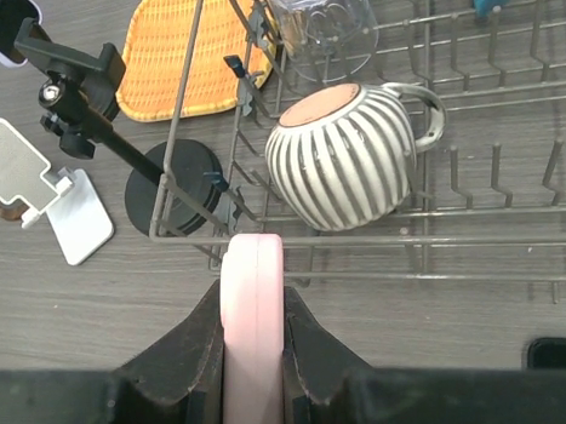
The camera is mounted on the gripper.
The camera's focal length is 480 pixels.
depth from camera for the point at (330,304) about 39.6 centimetres
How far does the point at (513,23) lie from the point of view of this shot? about 42.8 centimetres
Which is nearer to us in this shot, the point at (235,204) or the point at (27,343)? the point at (235,204)
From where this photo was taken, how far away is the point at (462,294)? about 36.5 centimetres
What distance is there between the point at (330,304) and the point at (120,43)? about 44.9 centimetres
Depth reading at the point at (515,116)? about 40.2 centimetres
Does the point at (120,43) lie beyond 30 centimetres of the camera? yes
